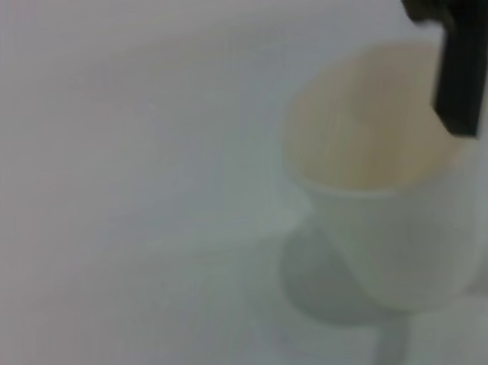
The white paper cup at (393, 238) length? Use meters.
approx. 0.100 m

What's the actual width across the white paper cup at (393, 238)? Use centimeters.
approx. 5.4 cm

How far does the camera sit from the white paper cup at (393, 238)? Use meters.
approx. 0.217 m

